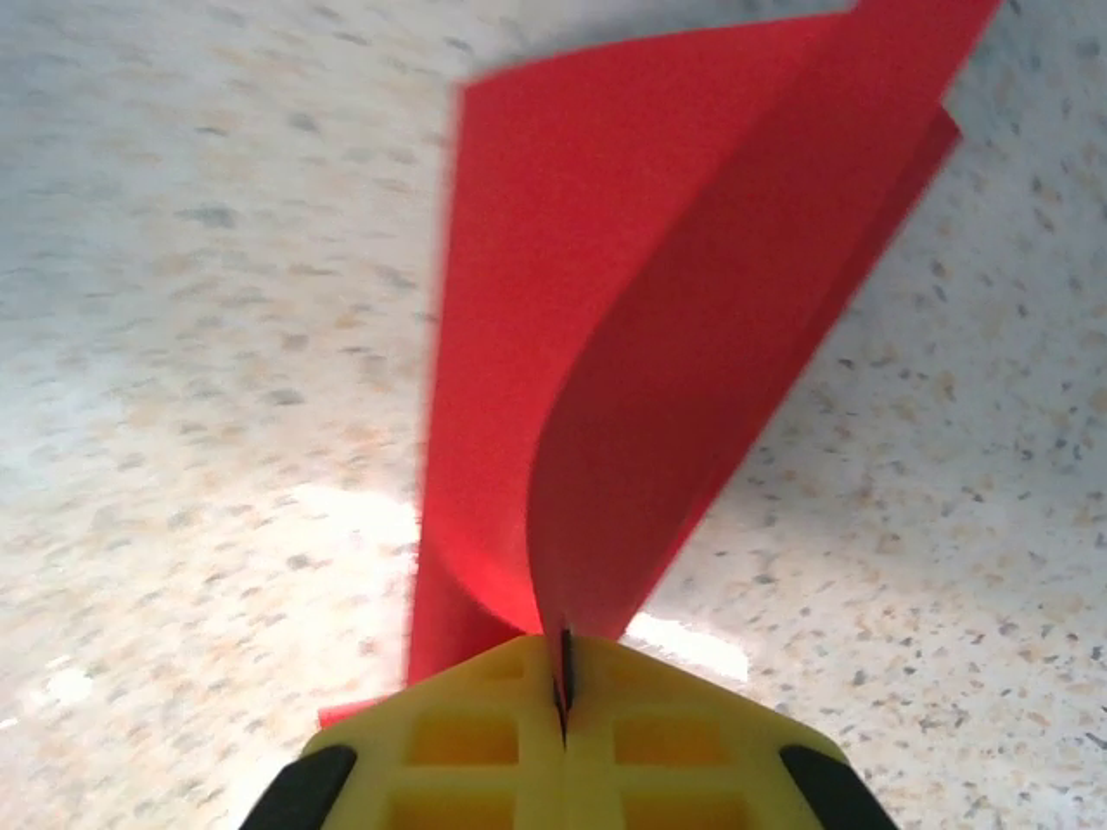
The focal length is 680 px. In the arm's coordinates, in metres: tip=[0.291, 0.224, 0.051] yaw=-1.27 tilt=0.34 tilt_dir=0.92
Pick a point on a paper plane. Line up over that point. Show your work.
Paper plane: pixel (658, 312)
Where the gripper would land: (607, 561)
Offset right in the picture ~ 0.009 m
Offset up in the picture ~ 0.049 m
Picture right, in the arm's axes = (cos(yaw), sin(yaw)) = (cos(-1.27), sin(-1.27)) = (0.296, -0.955)
Picture up, in the arm's axes = (-sin(yaw), cos(yaw)) = (0.955, 0.296)
Move = offset right * picture right + offset up * picture up = 0.009 * (0.296, -0.955) + 0.049 * (0.955, 0.296) = (0.049, 0.006) m
Goal = tip + move = (0.291, 0.224) + (0.049, 0.006) = (0.340, 0.230) m
Distance to move = sqrt(0.049**2 + 0.006**2) = 0.049 m
Lined up to begin with (within 0.02 m)? 0.049 >= 0.02, so no
